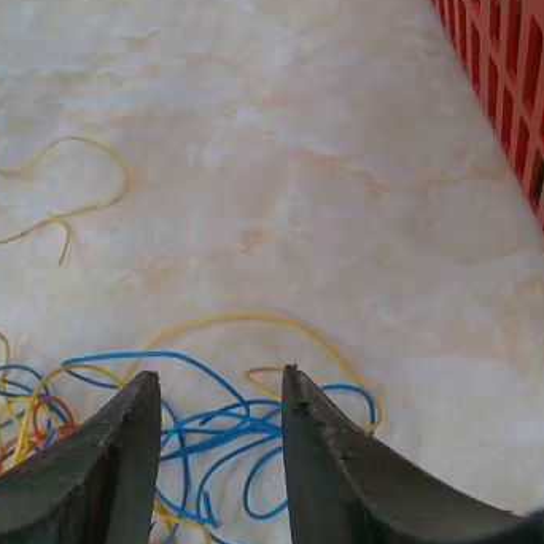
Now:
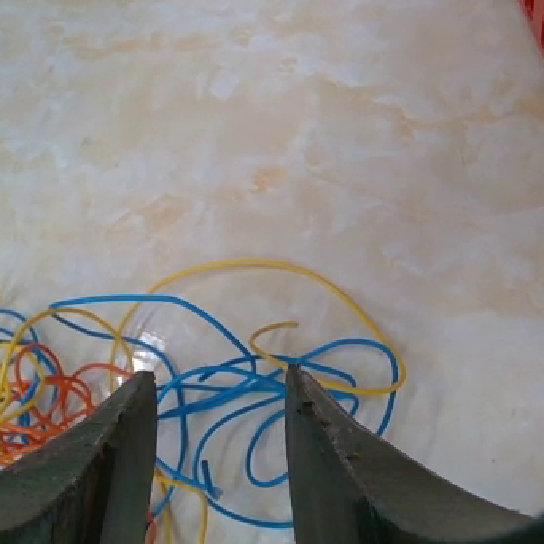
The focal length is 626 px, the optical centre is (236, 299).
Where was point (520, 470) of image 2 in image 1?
[489, 495]
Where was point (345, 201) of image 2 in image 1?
[325, 258]
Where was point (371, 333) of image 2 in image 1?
[350, 378]
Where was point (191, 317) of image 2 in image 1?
[189, 369]
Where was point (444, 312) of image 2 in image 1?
[416, 356]
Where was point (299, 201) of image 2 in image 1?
[284, 259]
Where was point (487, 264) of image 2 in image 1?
[452, 312]
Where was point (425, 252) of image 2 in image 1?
[397, 302]
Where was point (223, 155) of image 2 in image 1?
[213, 218]
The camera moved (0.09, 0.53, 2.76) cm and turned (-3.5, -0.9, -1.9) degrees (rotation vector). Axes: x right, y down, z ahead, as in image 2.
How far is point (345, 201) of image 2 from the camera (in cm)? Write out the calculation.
In image 1: (325, 258)
Lens distortion: small
Without the rotation = (325, 258) rotated by (3.5, 0.9, 1.9) degrees = (338, 222)
Parallax in y = 222 − 201 = 21 px
Pixels from centre = 222 − 299 = -77 px
Depth = (focal length × move down − pixels from centre × move ahead) ÷ parallax = (626 × 0.53 − (-77) × 2.76) ÷ 21 = (331.78 − (-212.52)) ÷ 21 = 544.3 ÷ 21 = 25.9 cm
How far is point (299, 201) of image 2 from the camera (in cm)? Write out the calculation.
In image 1: (284, 259)
Lens distortion: small
Without the rotation = (284, 259) rotated by (3.5, 0.9, 1.9) degrees = (296, 222)
Parallax in y = 222 − 201 = 21 px
Pixels from centre = 222 − 299 = -77 px
Depth = (focal length × move down − pixels from centre × move ahead) ÷ parallax = (626 × 0.53 − (-77) × 2.76) ÷ 21 = (331.78 − (-212.52)) ÷ 21 = 544.3 ÷ 21 = 25.9 cm
